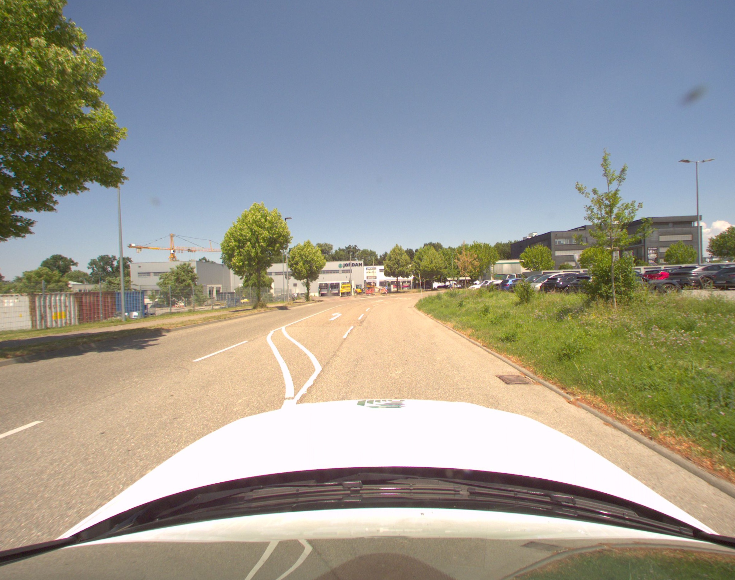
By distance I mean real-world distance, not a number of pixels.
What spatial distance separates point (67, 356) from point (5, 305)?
15.4 meters

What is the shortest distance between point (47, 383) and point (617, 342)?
1060 centimetres

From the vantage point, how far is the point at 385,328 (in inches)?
450

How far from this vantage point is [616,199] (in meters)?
7.44

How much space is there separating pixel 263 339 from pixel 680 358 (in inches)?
376

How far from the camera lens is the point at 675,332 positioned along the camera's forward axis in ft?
18.1

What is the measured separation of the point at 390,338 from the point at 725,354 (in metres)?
6.76

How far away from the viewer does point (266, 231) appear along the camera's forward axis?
20431 mm

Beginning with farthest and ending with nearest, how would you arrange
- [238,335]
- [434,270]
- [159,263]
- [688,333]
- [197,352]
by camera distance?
1. [159,263]
2. [434,270]
3. [238,335]
4. [197,352]
5. [688,333]

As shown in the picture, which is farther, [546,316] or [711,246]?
[711,246]

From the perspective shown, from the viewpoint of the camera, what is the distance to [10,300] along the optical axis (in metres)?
16.5

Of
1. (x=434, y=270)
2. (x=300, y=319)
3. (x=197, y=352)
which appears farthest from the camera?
(x=434, y=270)

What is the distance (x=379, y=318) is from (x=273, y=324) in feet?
17.5

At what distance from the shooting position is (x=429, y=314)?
1648cm

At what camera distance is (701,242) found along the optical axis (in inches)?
900

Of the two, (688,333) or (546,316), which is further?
(546,316)

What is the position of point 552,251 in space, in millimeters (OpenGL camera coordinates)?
(38288, 7914, -59289)

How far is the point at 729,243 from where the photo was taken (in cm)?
5759

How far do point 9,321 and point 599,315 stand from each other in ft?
88.9

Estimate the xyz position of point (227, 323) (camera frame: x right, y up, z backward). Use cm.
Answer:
(-659, -156, -1406)

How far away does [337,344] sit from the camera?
820cm

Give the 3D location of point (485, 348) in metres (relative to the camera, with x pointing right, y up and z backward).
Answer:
(2.91, -1.42, -7.12)

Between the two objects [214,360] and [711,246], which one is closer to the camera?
[214,360]
